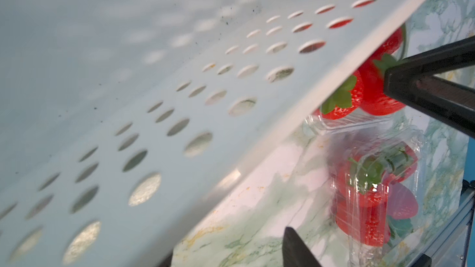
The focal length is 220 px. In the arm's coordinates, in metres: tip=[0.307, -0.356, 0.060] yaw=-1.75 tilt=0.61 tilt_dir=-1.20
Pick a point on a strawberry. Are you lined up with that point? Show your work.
Strawberry: at (344, 100)
Where the gripper would land, going straight down: (185, 194)
Error right in the image ≈ 0.090 m
Error up in the image ≈ 0.052 m
Image right, in the arm's axes = (cos(yaw), sin(yaw)) = (cos(-1.75), sin(-1.75)) = (-0.178, -0.984)
Image up, in the arm's axes = (-sin(yaw), cos(yaw)) = (0.984, -0.178)
Move = error right × image right + error up × image up = 0.090 × (-0.178, -0.984) + 0.052 × (0.984, -0.178) = (0.035, -0.098) m
Target = tip + move = (0.307, -0.356) + (0.035, -0.098) = (0.342, -0.454) m
Length of the move = √(0.035² + (-0.098)²) = 0.104 m
Lined up (within 0.02 m)? 0.104 ≥ 0.02, so no
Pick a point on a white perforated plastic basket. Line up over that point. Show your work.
White perforated plastic basket: at (79, 42)
Where the gripper would land, going straight down: (185, 194)
Error right in the image ≈ -0.047 m
Error up in the image ≈ 0.080 m
Image right, in the arm's axes = (cos(yaw), sin(yaw)) = (cos(-1.75), sin(-1.75)) = (-0.178, -0.984)
Image up, in the arm's axes = (-sin(yaw), cos(yaw)) = (0.984, -0.178)
Move = error right × image right + error up × image up = -0.047 × (-0.178, -0.984) + 0.080 × (0.984, -0.178) = (0.087, 0.032) m
Target = tip + move = (0.307, -0.356) + (0.087, 0.032) = (0.394, -0.324) m
Length of the move = √(0.087² + 0.032²) = 0.093 m
Lined up before the move (within 0.02 m)? 0.093 ≥ 0.02, so no
